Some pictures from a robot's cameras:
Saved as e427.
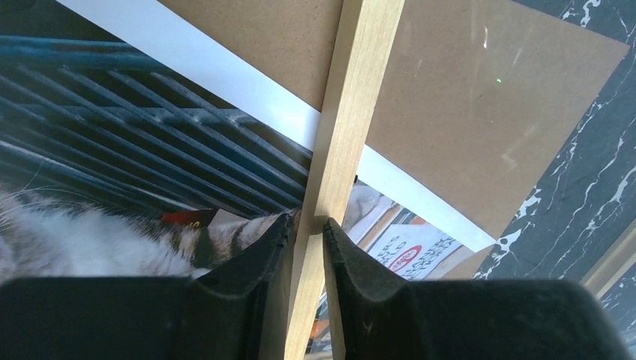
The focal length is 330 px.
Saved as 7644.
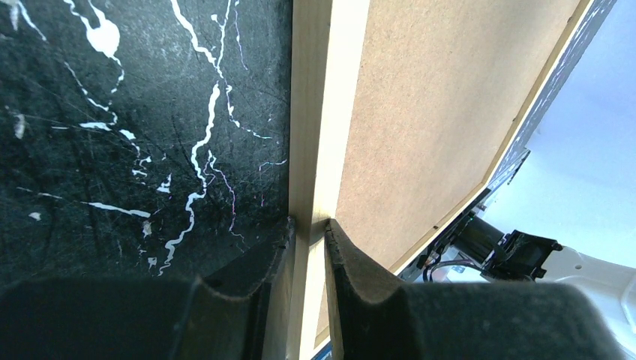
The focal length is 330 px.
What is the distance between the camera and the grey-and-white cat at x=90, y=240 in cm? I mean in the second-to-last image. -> 13.4
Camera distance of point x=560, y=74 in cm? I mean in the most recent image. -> 46.6
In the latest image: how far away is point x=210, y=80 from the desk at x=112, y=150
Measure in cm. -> 2.9
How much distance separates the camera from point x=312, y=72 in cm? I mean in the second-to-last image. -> 12.5
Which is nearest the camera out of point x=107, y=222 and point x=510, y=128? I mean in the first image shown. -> point x=107, y=222
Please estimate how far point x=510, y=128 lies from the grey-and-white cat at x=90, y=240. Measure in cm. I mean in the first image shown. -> 21.2
